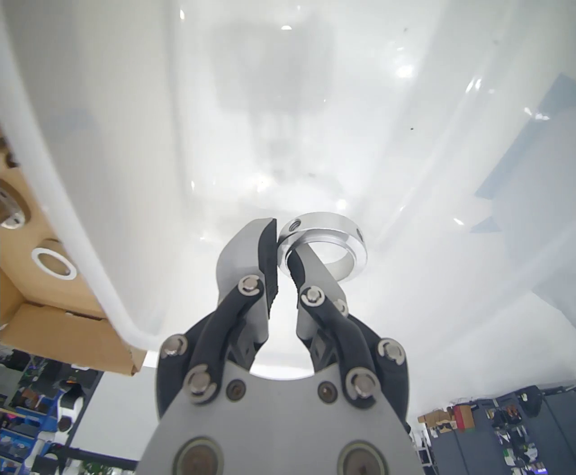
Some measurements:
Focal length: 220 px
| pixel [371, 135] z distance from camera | 13.9 cm |
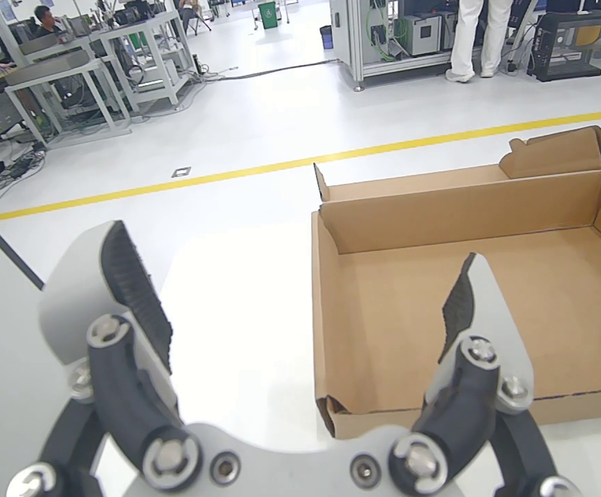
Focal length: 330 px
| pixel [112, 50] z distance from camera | 319.1 cm |
